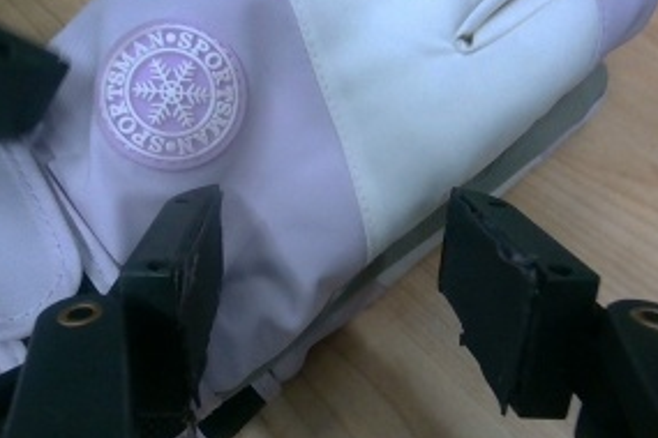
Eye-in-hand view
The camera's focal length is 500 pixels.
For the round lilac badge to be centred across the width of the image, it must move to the right.
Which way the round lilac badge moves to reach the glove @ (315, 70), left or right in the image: right.
